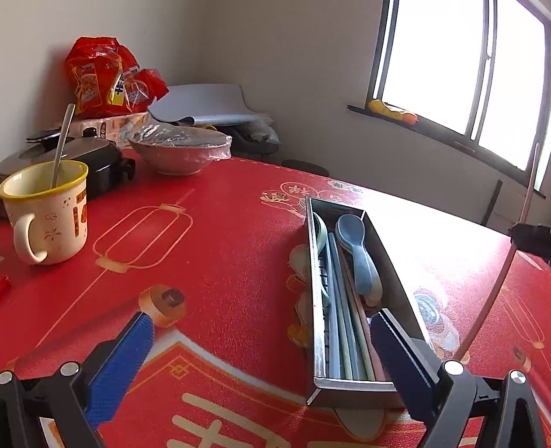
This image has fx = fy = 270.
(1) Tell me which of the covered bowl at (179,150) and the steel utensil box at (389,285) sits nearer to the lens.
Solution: The steel utensil box
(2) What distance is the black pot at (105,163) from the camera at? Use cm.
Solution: 35.0 centimetres
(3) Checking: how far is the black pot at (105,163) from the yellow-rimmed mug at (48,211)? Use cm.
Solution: 21.0 centimetres
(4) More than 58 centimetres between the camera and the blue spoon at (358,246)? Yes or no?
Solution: No
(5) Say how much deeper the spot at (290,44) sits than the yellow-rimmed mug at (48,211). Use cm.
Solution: 92.4 centimetres
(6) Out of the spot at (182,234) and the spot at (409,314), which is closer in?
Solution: The spot at (409,314)
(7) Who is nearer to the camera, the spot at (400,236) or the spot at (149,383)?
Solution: The spot at (149,383)
